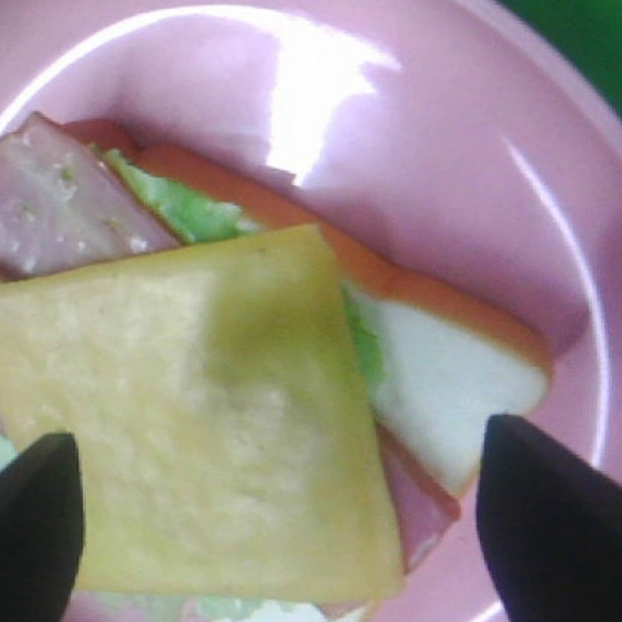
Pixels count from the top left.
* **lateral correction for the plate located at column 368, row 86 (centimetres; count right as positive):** +2.2
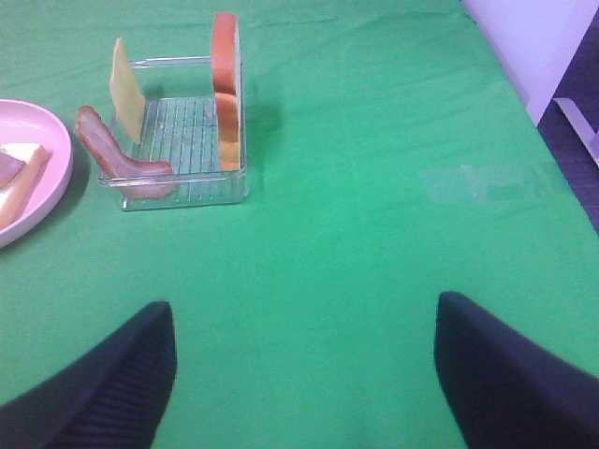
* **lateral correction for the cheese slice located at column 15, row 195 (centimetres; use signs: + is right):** -26.0
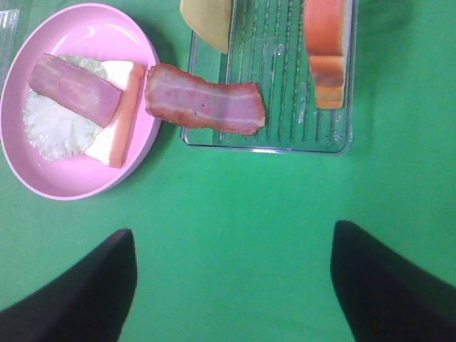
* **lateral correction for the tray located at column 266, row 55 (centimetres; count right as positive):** +4.1
